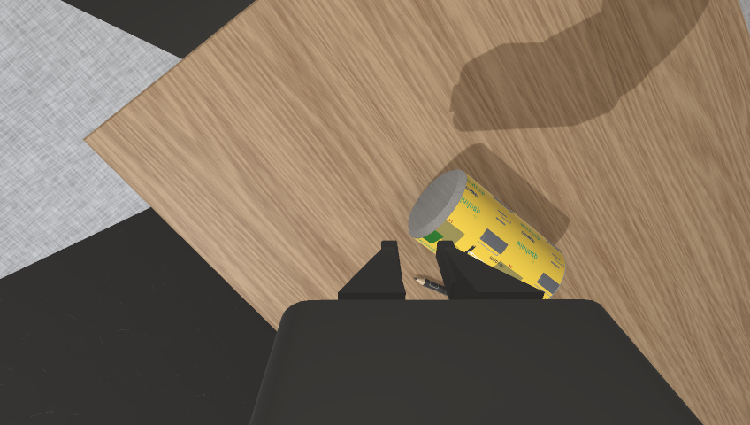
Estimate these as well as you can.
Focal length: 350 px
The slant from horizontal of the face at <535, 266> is 12 deg.
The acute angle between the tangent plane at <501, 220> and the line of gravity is 54 deg.
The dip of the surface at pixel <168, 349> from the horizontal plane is 90 deg.
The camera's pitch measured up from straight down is 16 deg.
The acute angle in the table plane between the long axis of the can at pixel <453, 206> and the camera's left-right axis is 37 deg.
